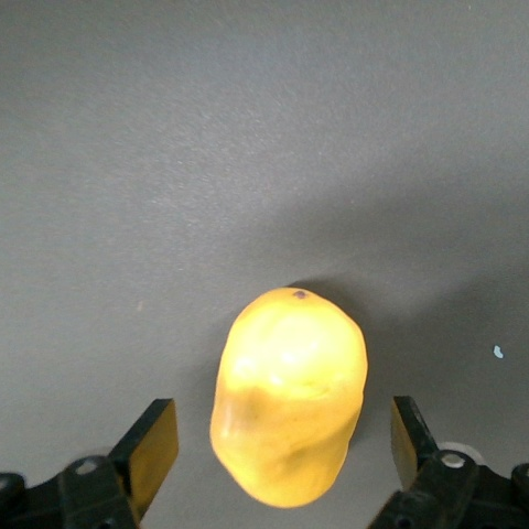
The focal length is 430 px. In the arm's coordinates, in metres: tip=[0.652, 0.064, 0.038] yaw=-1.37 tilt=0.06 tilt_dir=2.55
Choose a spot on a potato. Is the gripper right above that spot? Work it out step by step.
Potato: pixel (291, 386)
Where the gripper would land: (285, 430)
Offset right in the image ≈ 0.003 m
Offset up in the image ≈ 0.022 m
Image right, in the arm's axes = (cos(yaw), sin(yaw)) = (cos(-1.37), sin(-1.37)) = (0.199, -0.980)
Image up, in the arm's axes = (-sin(yaw), cos(yaw)) = (0.980, 0.199)
Move = offset right × image right + offset up × image up = 0.003 × (0.199, -0.980) + 0.022 × (0.980, 0.199) = (0.022, 0.001) m
Goal = tip + move = (0.652, 0.064) + (0.022, 0.001) = (0.674, 0.065) m
Length of the move = √(0.022² + 0.001²) = 0.022 m
Lined up (within 0.02 m)? 0.022 ≥ 0.02, so no
